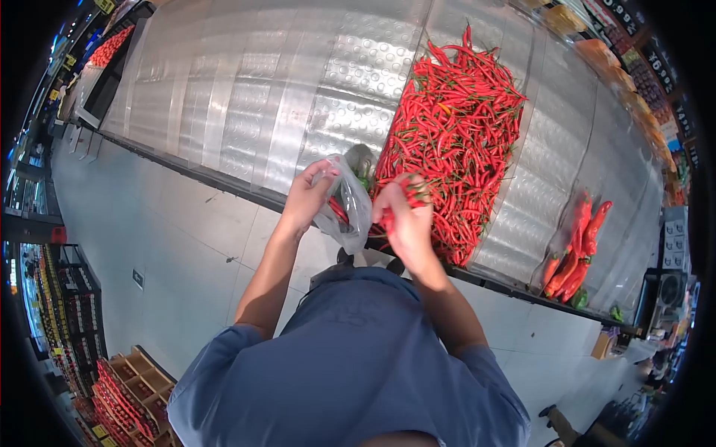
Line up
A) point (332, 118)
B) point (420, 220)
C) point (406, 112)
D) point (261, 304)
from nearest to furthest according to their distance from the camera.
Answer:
point (420, 220)
point (261, 304)
point (406, 112)
point (332, 118)

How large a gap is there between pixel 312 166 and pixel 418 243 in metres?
0.233

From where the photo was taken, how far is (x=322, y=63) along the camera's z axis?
50.9cm

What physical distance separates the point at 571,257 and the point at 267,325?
0.907 m

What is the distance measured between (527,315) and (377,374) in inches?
81.96

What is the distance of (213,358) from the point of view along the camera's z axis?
0.189 m

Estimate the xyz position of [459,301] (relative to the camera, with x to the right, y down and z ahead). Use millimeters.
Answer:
(189, 144, 377)

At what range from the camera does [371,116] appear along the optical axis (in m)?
0.561

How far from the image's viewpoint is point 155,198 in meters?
1.535

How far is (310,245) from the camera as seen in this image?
1671 millimetres

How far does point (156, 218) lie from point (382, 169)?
219.9 cm

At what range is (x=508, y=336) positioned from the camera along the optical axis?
1.635m

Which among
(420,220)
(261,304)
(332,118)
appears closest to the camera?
(420,220)

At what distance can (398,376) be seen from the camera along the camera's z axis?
0.692 feet

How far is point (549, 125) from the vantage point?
16.98 inches

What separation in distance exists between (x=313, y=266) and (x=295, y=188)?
1255 millimetres

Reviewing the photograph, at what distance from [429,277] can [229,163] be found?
0.719 metres

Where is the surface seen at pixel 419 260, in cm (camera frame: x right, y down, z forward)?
(10.0, 6.1, 35.8)

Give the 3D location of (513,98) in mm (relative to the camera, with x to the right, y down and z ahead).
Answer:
(398, -315, 417)

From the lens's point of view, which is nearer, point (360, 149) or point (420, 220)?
point (420, 220)

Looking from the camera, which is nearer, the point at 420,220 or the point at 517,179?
the point at 420,220

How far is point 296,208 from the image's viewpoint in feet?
1.261

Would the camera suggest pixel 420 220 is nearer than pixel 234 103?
Yes
